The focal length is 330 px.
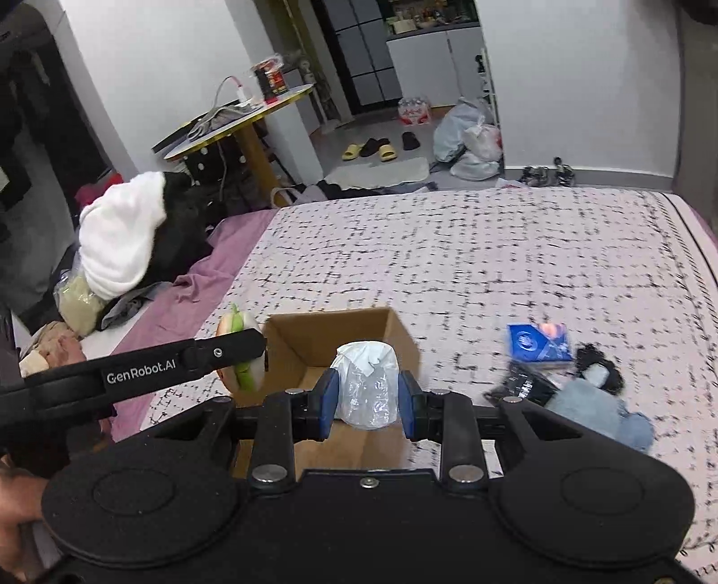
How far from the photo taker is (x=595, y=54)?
839mm

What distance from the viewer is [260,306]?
1.786 feet

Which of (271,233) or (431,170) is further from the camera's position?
(431,170)

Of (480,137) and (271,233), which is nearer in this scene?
(271,233)

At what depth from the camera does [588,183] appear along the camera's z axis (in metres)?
1.21

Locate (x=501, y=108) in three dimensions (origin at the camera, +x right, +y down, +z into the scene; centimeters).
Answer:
(57.5, -81.7, 121.2)

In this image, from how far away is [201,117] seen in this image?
1.33m

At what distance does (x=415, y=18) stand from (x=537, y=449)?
298.2 cm

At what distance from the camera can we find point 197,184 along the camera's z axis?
1.47 m

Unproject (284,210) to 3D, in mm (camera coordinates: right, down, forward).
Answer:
(-212, -216, 802)

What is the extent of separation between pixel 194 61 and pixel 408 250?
5.526ft

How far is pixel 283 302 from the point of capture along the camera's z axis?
540 mm

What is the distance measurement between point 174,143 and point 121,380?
1774 millimetres

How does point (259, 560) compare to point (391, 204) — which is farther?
point (391, 204)

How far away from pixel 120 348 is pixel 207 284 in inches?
10.84

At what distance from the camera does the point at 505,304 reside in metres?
0.41

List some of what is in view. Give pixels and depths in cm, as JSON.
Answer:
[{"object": "blue packet", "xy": [538, 343], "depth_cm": 32.7}, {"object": "big bed", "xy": [493, 251], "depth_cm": 47.9}, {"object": "open cardboard box", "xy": [341, 334], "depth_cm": 34.7}]

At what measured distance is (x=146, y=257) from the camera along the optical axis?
68.9 cm
